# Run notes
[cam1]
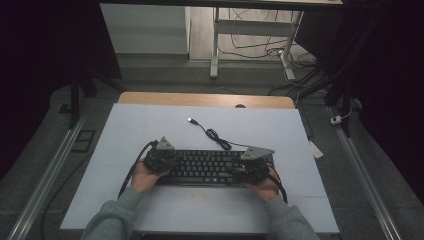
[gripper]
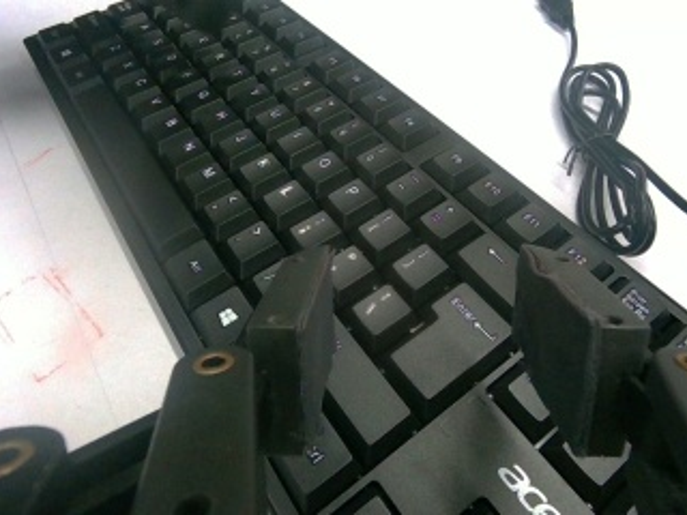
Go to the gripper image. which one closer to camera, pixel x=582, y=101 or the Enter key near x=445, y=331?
The Enter key near x=445, y=331
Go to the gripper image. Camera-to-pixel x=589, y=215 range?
17.5 centimeters
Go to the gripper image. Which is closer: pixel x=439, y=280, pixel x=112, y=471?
Pixel x=112, y=471
